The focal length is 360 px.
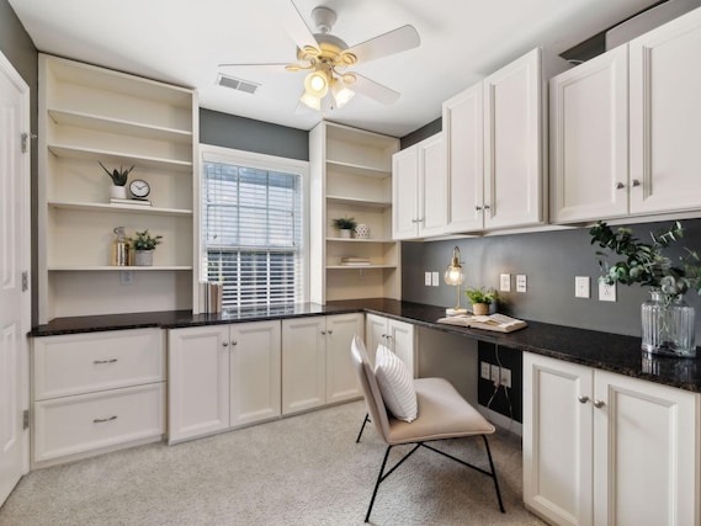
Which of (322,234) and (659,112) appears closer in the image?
(659,112)

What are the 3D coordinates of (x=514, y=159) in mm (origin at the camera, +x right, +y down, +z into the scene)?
(926, -584, 2003)

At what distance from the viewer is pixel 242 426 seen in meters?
2.65

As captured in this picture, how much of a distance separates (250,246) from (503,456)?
8.40 feet

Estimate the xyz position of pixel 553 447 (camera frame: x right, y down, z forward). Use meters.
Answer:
(0.92, 0.83, 1.59)

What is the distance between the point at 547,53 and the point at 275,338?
2.49 meters

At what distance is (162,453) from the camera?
91.7 inches

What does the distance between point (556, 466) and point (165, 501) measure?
6.25 ft

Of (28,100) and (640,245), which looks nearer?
(640,245)

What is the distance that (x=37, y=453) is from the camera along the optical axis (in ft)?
7.10

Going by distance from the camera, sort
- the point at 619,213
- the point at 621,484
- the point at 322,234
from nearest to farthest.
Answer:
1. the point at 621,484
2. the point at 619,213
3. the point at 322,234

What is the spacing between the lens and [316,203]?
11.3ft

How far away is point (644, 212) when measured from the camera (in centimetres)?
151

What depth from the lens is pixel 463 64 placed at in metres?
2.36

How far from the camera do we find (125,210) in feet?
8.88

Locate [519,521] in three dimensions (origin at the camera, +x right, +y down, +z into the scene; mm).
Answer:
(784, 1198, 1647)

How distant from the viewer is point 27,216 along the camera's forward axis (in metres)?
2.18

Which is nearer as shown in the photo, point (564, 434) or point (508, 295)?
point (564, 434)

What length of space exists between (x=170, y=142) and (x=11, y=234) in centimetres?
134

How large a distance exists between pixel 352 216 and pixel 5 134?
8.40 feet

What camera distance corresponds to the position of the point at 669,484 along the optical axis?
1.22m

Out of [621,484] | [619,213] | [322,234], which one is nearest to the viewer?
[621,484]

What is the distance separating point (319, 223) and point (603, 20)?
2.39 metres
